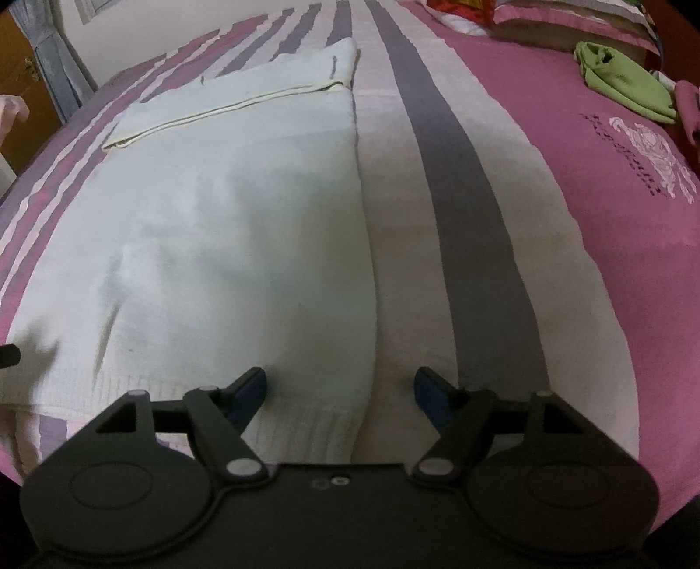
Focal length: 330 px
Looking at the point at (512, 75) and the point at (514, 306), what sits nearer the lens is the point at (514, 306).
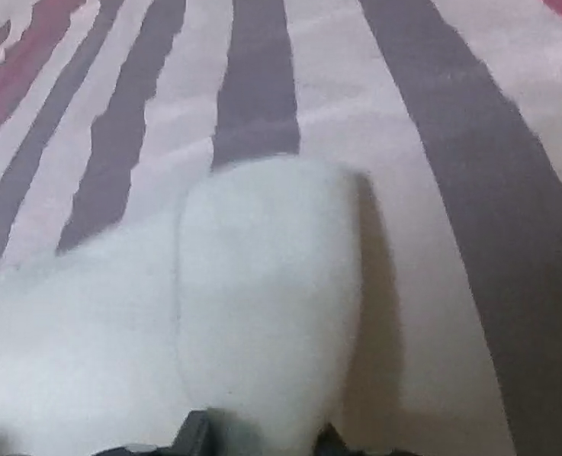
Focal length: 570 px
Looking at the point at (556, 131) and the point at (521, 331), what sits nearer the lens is the point at (521, 331).
